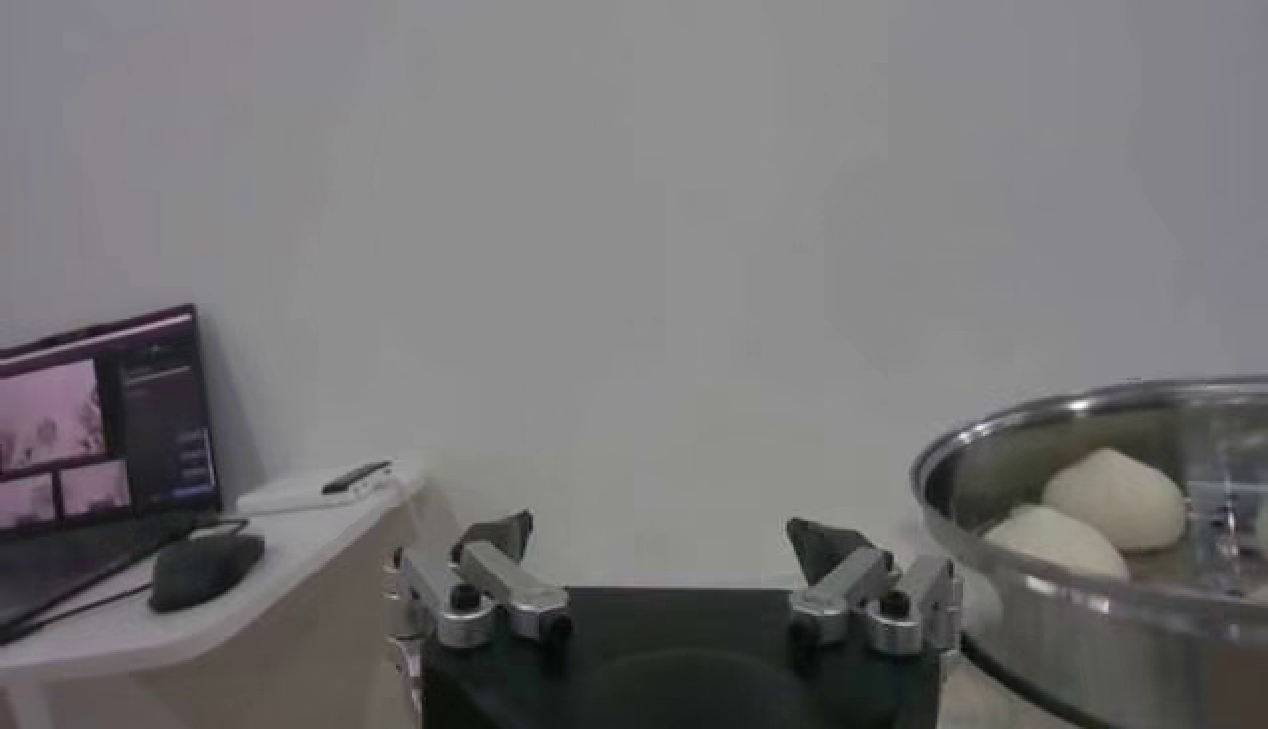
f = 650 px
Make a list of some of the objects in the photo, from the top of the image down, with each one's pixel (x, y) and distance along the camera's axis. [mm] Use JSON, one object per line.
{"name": "black laptop", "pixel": [107, 460], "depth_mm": 810}
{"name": "white steamed bun", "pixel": [1128, 502], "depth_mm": 390}
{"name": "white steamed bun", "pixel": [1041, 531], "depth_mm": 346}
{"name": "black computer mouse", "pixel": [189, 573], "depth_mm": 510}
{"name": "stainless steel steamer pot", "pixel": [1175, 646], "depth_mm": 237}

